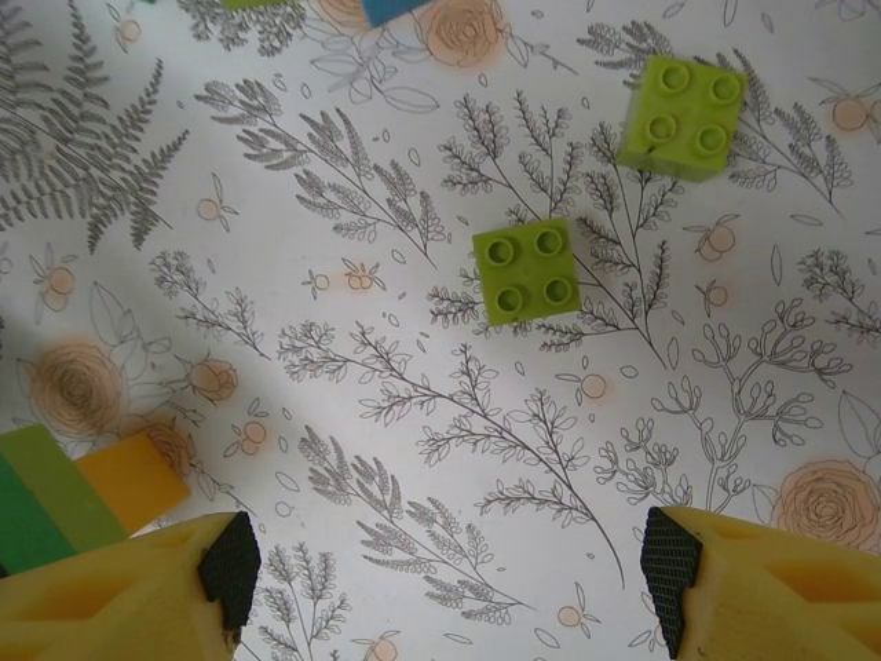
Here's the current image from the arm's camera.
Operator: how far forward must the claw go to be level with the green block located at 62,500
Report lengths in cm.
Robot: about 4.8 cm
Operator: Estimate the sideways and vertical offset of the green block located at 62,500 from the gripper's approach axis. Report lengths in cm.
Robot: left: 11.0 cm and down: 3.7 cm
